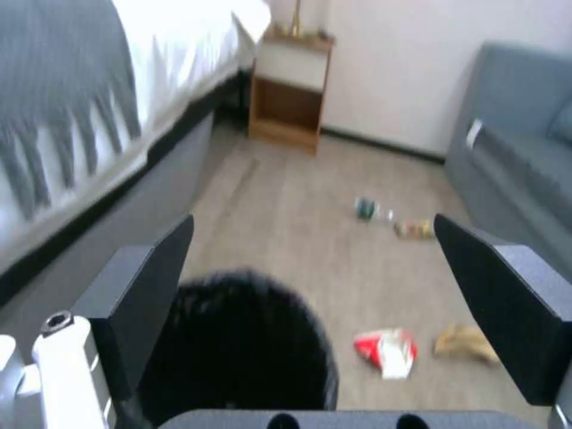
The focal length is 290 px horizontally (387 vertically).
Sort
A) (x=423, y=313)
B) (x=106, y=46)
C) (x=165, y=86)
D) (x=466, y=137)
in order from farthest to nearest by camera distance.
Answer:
1. (x=466, y=137)
2. (x=423, y=313)
3. (x=165, y=86)
4. (x=106, y=46)

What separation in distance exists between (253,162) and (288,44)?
48.3 cm

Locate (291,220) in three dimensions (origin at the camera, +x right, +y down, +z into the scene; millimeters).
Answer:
(14, 4, 1165)

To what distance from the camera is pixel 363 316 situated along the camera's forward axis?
857 mm

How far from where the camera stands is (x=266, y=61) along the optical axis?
1.527 m

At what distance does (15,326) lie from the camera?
1.606 feet

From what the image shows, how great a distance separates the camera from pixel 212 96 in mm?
1265

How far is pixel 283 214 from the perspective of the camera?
1.186 metres

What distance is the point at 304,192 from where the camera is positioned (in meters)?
1.349

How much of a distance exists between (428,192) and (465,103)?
19.71 inches

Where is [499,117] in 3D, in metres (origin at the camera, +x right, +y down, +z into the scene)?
(1.144, -0.414, 1.570)

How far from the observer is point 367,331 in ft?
2.683

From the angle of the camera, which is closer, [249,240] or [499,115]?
[249,240]

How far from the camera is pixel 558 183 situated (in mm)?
939

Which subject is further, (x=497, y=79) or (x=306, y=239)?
(x=497, y=79)

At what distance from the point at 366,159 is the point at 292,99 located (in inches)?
21.40

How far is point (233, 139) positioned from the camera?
5.419 feet

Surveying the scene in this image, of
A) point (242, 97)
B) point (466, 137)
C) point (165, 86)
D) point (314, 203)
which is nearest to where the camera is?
point (165, 86)

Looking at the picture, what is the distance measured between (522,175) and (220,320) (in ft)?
3.883

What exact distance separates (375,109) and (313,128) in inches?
16.86

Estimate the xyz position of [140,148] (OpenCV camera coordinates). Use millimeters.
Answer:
(-324, -117, 642)

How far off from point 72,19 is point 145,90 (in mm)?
171
